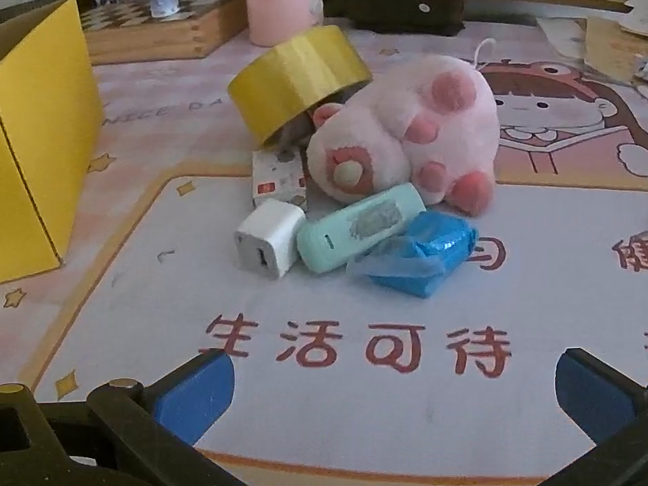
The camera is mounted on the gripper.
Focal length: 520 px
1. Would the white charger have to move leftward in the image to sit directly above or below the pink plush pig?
no
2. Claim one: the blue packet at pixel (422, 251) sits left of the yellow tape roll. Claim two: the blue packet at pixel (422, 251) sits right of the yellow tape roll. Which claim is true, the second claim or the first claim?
the second claim
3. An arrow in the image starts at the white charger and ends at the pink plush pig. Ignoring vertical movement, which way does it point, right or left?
right
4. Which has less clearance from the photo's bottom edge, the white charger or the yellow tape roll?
the white charger
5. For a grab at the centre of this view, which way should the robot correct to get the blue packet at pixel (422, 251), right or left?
right
